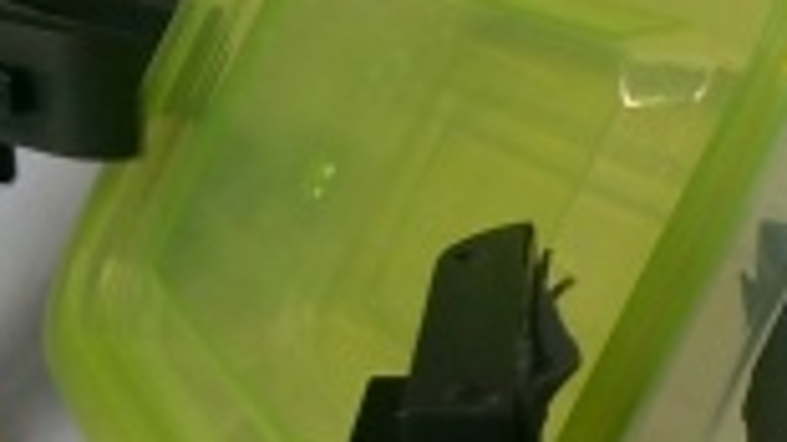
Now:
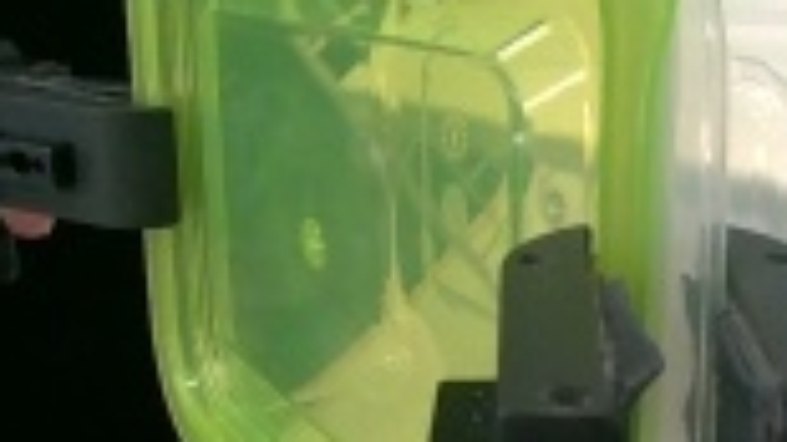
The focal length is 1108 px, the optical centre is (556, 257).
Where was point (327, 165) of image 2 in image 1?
moved
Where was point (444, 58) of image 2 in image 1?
moved
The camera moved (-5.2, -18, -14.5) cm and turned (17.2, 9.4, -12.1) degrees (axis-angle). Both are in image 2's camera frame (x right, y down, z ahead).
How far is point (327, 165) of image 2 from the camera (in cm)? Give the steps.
Same point in image 1: it moved, so can't triangulate
Depth ~ 19.9 cm
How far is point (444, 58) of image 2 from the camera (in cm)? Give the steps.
Same point in image 1: it moved, so can't triangulate
Depth ~ 17.2 cm
